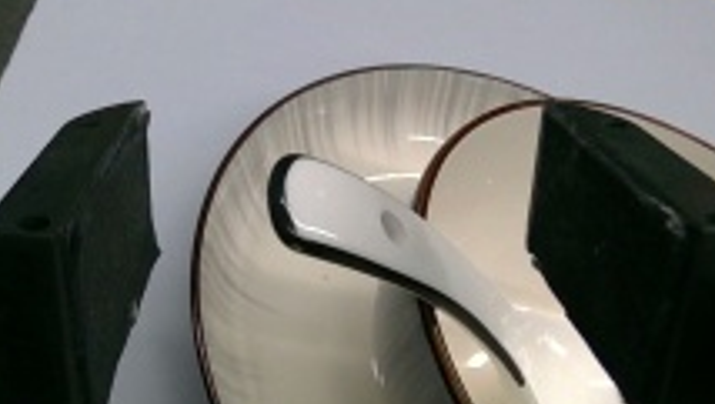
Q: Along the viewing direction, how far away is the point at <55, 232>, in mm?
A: 69
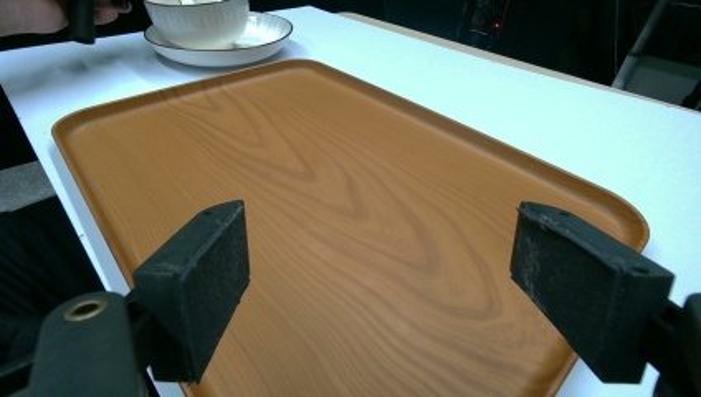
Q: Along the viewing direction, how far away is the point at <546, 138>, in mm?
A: 325
